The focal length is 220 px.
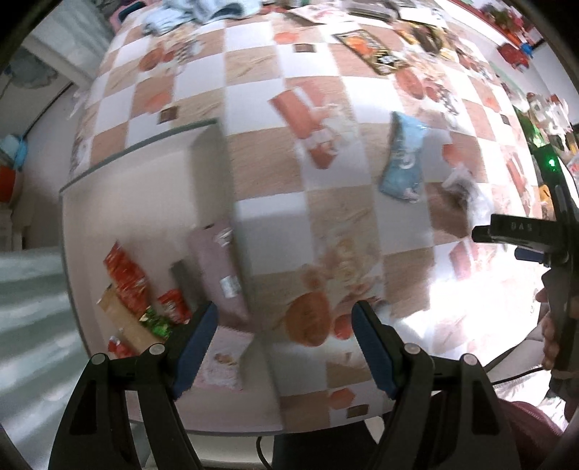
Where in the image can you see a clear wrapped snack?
[466, 188]

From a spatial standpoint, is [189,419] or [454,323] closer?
[189,419]

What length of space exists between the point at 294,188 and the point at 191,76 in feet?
0.62

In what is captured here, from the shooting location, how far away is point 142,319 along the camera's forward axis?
0.18 meters

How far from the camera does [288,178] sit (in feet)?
0.64

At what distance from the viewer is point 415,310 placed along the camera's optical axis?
0.654 ft

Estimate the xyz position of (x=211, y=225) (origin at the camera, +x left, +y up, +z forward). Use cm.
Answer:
(6.4, 1.9, 18.9)

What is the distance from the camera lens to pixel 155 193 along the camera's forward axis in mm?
183

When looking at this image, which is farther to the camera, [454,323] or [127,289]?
[454,323]

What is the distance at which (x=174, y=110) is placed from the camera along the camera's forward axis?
0.615 feet

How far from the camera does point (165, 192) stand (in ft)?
0.60

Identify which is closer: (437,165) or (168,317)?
(168,317)

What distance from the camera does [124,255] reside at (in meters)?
0.18

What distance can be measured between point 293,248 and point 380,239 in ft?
0.27

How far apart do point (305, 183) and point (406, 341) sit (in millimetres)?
192

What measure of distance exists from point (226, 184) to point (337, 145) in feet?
0.36

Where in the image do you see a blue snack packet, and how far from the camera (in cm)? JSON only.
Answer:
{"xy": [404, 159], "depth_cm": 19.9}

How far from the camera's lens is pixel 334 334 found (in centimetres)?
19.5

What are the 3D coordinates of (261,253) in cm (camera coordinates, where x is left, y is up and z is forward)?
(2.0, -0.6, 19.2)

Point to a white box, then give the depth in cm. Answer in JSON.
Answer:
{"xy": [144, 173], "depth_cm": 18.2}
